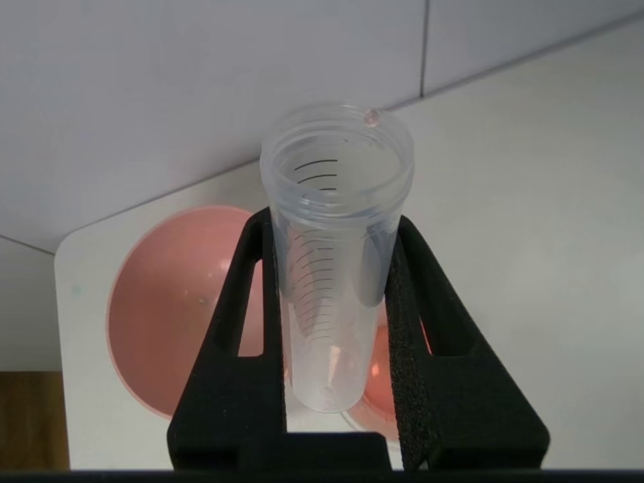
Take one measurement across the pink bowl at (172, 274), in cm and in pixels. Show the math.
True size: about 13.4 cm
Edge pixels: (129, 390), (197, 209)
Size in pixels = sqrt((197 - 129)^2 + (390 - 209)^2) = 193 px
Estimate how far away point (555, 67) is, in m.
0.366
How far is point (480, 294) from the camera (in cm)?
33.0
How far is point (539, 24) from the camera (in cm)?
33.3
